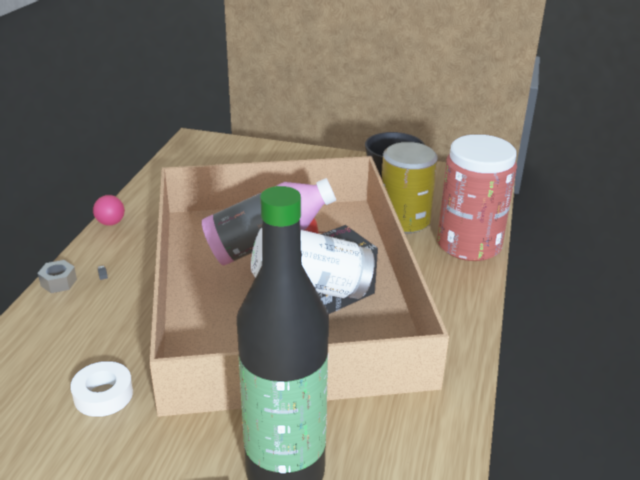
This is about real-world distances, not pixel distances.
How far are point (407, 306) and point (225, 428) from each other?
0.28 meters

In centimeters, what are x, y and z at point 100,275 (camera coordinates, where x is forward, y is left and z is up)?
(96.3, 28.0, -4.5)

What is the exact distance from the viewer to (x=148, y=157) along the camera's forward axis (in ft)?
9.89

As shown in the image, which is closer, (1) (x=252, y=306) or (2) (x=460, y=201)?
(1) (x=252, y=306)

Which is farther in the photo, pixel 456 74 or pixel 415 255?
pixel 456 74

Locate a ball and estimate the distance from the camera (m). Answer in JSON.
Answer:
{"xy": [109, 210], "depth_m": 1.046}

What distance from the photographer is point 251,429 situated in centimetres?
65.6

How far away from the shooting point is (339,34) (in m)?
1.46

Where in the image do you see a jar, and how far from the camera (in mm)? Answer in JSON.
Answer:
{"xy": [476, 197], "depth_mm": 952}

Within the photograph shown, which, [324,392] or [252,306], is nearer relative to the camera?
[252,306]

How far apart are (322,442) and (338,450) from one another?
6.8 cm

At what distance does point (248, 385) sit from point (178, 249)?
429mm

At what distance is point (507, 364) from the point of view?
204.6cm

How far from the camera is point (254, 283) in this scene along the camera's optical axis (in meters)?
0.60

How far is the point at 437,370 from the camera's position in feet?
2.61

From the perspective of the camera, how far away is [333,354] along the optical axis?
76.2 centimetres

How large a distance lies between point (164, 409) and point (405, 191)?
1.458 feet

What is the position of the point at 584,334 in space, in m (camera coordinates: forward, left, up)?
(2.154, -0.754, -0.269)

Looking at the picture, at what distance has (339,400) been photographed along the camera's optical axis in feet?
2.62
